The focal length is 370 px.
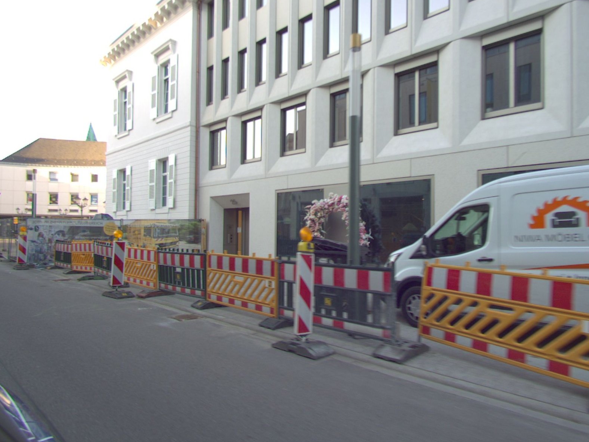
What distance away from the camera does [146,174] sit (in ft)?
72.7

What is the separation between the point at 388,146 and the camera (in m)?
11.4

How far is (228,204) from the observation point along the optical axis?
58.2ft

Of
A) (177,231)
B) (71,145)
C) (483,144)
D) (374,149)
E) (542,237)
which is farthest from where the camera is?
(71,145)

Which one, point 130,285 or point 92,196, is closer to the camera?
point 130,285

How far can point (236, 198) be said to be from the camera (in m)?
17.0

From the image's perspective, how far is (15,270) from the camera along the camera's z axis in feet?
48.5

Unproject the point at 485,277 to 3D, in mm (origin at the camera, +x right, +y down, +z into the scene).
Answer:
(2177, 630, 4159)

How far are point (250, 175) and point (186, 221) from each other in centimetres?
424

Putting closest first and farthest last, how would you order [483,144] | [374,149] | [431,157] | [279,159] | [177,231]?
[483,144] < [431,157] < [374,149] < [279,159] < [177,231]

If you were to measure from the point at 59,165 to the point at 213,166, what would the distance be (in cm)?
5957

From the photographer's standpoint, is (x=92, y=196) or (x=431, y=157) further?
(x=92, y=196)

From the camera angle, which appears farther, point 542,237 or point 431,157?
point 431,157

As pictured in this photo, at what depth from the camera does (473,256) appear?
17.6ft

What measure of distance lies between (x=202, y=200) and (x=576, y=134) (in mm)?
15212

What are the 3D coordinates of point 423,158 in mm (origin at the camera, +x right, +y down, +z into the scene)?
(3672, -1724, 10414)

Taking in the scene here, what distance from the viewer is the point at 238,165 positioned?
16979mm

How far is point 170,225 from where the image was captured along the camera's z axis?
17625 millimetres

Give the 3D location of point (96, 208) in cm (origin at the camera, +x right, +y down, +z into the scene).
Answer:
(-3369, -209, 6522)

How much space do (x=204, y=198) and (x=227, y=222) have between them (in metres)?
1.61

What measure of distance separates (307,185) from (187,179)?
25.3 ft

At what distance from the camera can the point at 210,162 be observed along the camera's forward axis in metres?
18.8

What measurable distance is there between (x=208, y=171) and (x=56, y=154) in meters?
63.0
